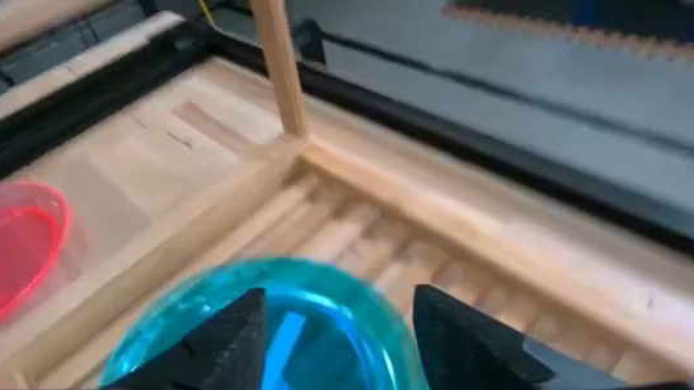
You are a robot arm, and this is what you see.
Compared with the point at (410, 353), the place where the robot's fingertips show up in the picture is higher.
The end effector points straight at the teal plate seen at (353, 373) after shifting 1.5 centimeters to the right and 8.6 centimeters down.
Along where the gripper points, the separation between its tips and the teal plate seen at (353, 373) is 7.7 centimeters.
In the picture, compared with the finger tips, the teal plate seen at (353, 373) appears lower.
